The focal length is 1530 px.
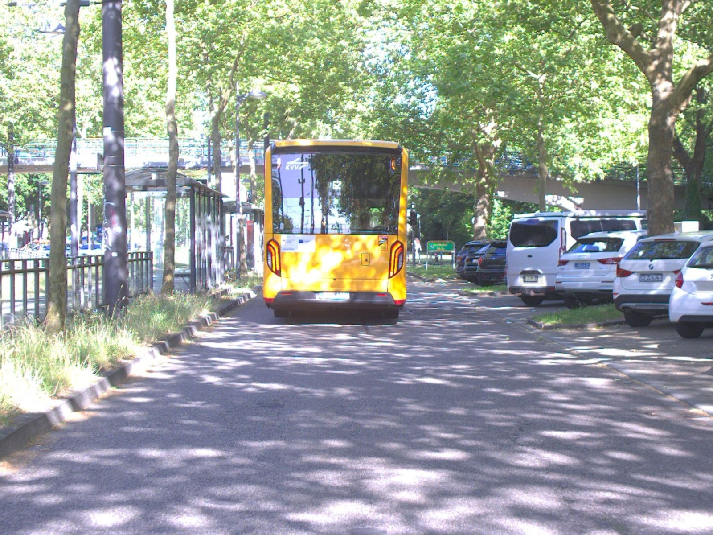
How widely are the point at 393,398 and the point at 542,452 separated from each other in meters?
3.56

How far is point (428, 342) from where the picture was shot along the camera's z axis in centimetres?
2190

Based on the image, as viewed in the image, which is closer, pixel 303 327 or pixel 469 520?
pixel 469 520

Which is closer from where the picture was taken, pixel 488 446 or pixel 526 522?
pixel 526 522

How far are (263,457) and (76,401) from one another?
9.19ft

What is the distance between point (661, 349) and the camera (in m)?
19.6

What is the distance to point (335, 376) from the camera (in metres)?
16.6

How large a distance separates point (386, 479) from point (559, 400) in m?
5.16

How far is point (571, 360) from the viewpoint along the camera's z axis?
62.2ft

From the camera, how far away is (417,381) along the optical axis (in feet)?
52.6

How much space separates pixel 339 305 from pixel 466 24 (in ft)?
63.7

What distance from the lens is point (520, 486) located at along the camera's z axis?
369 inches

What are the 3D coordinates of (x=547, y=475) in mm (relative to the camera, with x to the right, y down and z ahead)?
(1232, 1340, 9897)

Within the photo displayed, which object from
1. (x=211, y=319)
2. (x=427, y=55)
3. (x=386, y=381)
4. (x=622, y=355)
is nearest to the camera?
(x=386, y=381)

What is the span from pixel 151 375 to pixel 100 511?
788cm

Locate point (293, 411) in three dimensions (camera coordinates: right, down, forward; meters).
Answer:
(-0.54, 1.24, 13.21)

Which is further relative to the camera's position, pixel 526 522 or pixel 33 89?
pixel 33 89

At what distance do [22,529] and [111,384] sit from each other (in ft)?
21.9

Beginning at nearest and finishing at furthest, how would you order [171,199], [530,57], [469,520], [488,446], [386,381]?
[469,520], [488,446], [386,381], [171,199], [530,57]

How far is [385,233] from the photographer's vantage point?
26.2m

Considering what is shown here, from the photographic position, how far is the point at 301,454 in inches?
423

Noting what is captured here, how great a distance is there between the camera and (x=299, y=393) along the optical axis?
1473cm

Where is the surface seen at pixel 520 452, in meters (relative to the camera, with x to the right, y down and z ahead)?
(1.17, 1.30, 10.84)
